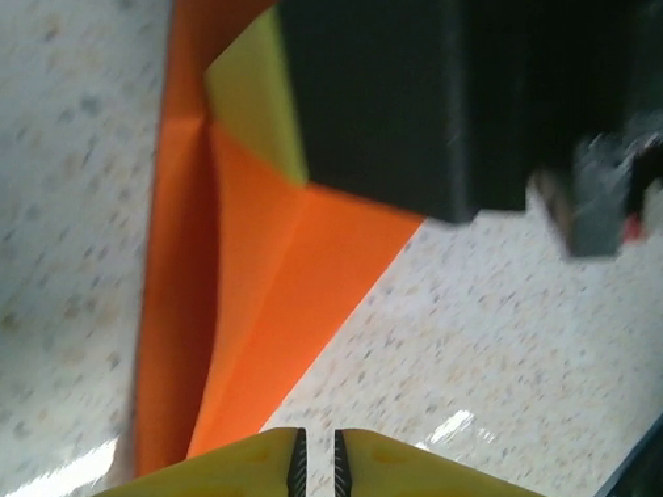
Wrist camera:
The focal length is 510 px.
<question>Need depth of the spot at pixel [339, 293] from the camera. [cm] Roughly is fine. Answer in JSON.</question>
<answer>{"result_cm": 17}</answer>
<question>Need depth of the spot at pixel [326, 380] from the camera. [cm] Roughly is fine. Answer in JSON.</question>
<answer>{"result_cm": 17}</answer>
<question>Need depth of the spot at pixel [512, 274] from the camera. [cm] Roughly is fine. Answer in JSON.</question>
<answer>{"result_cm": 24}</answer>
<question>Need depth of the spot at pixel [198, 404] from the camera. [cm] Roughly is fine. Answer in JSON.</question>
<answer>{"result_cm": 14}</answer>
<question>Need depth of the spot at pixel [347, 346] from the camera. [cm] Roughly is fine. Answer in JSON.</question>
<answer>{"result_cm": 17}</answer>
